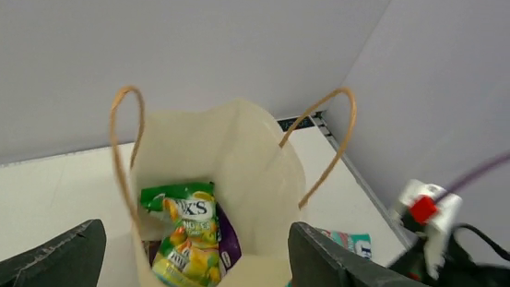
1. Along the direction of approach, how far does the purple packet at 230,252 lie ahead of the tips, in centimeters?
Close to 16.8 cm.
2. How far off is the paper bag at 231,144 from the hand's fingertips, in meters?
roughly 0.296 m
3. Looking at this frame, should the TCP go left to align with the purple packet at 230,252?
No
